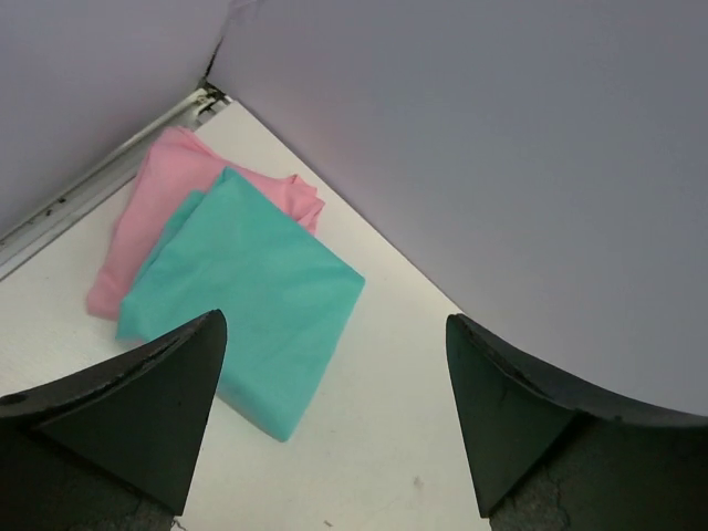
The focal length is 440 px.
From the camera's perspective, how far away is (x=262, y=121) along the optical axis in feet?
1.885

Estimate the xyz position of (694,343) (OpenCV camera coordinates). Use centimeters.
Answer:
(40.6, 8.7, 51.0)

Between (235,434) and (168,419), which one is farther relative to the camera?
(235,434)

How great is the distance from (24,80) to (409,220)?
422 millimetres

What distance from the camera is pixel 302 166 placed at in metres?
0.585

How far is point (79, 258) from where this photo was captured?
41.4 cm

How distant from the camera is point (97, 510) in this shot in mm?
76

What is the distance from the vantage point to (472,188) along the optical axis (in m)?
0.498

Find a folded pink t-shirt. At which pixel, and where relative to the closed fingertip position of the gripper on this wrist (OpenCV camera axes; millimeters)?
[167,188], offset (-187, -102, 302)

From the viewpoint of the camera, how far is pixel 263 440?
44.9 cm

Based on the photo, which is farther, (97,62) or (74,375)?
(97,62)

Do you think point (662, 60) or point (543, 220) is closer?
point (662, 60)

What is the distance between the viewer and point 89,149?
0.432 m

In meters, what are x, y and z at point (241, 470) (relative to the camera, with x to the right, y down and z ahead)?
(-0.109, 0.198, 0.427)

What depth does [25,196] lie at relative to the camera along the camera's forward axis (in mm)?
390

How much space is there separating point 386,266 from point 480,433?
0.510 m

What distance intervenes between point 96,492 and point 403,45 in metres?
0.434

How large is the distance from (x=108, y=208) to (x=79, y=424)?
43.5 cm
